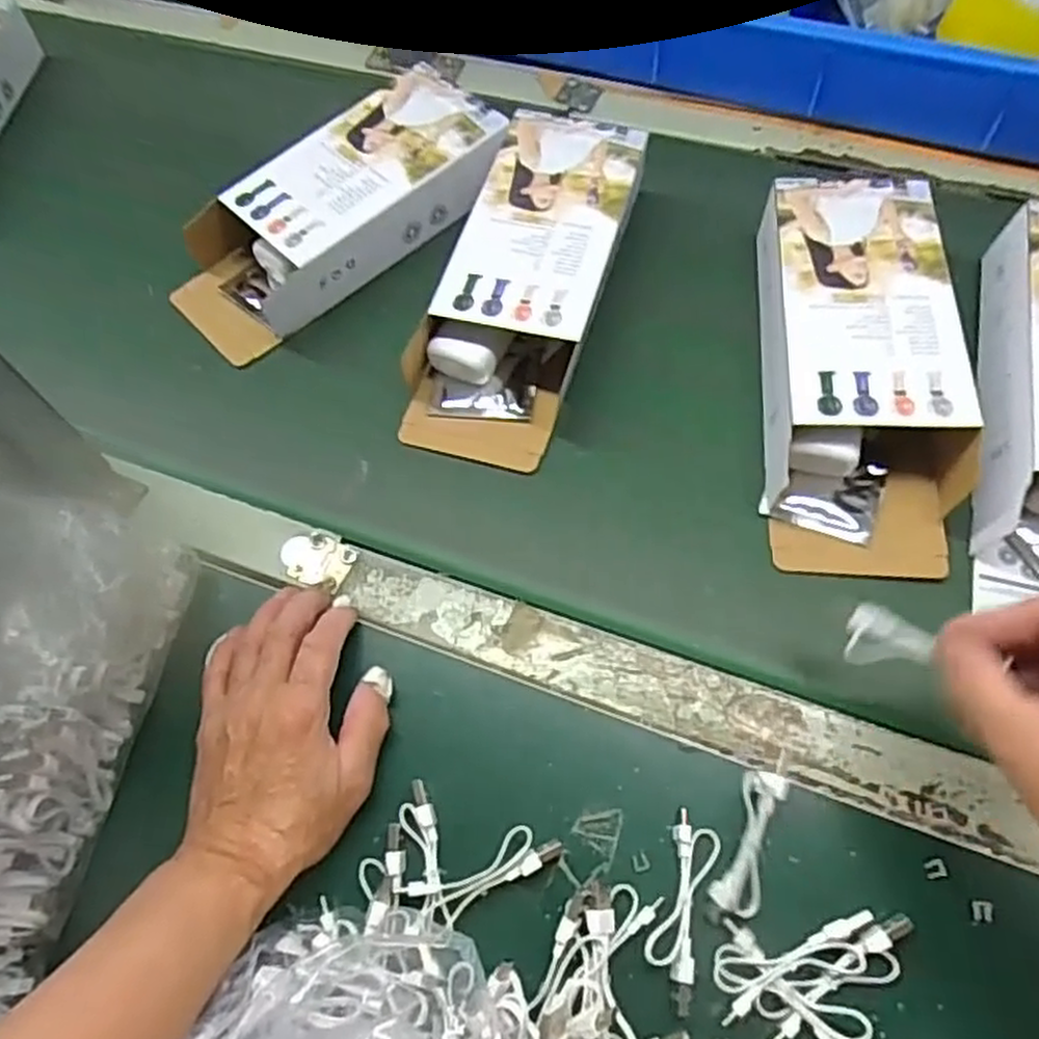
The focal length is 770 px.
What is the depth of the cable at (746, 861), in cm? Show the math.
Endpoints: (781, 752), (740, 919)
True size ≈ 7.8 cm
Apparent size = √((781 - 740)² + (919 - 752)²) = 172 px
Distance from the camera = focal length × true size / apparent size = 770 × 7.8 / 172 = 34.9 cm
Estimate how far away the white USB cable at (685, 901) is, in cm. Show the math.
Endpoints: (712, 829), (676, 1017)
True size ≈ 8.6 cm
Apparent size = √((712 - 676)² + (1017 - 829)²) = 191 px
Distance from the camera = focal length × true size / apparent size = 770 × 8.6 / 191 = 34.7 cm
